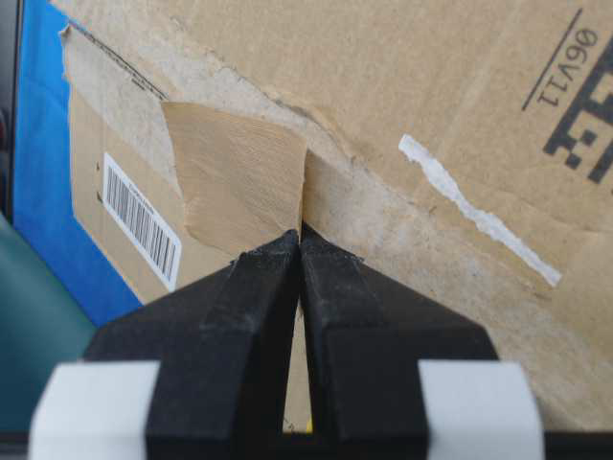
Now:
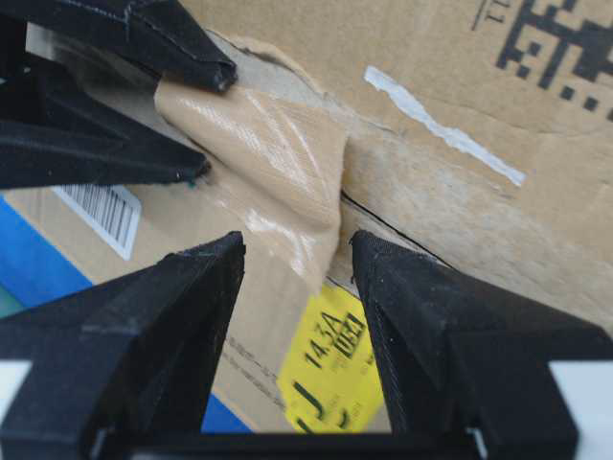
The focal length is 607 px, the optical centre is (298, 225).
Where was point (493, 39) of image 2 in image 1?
[544, 122]
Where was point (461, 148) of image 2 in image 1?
[493, 235]
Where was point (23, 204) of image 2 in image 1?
[88, 222]
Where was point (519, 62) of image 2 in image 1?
[570, 150]
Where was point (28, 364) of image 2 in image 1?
on the gripper
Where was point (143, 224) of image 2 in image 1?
[183, 261]
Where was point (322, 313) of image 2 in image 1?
hidden
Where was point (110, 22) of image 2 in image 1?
moved
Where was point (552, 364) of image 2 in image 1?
on the gripper
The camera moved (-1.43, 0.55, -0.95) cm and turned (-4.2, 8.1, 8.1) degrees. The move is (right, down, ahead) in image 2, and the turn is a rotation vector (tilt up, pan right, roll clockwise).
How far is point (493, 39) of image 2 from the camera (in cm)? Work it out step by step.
Same point in image 1: (544, 122)
Lens distortion: small
Corrected for the turn = (544, 122) rotated by (4.2, -8.1, -8.1) degrees = (433, 54)
Disparity in x = 433 - 493 = -60 px
Pixels from centre = 433 - 298 = 135 px
Depth = (focal length · move right - pixels from centre · move ahead) / disparity = (607 · (-1.43) - 135 · (-0.95)) / (-60) = (-868.01 - (-128.25)) / (-60) = -739.76 / (-60) = 12.3 cm
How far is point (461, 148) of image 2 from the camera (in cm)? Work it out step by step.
Same point in image 1: (493, 235)
Lens distortion: small
Corrected for the turn = (493, 235) rotated by (4.2, -8.1, -8.1) degrees = (399, 170)
Disparity in x = 399 - 461 = -62 px
Pixels from centre = 399 - 298 = 101 px
Depth = (focal length · move right - pixels from centre · move ahead) / disparity = (607 · (-1.43) - 101 · (-0.95)) / (-62) = (-868.01 - (-95.95)) / (-62) = -772.06 / (-62) = 12.5 cm
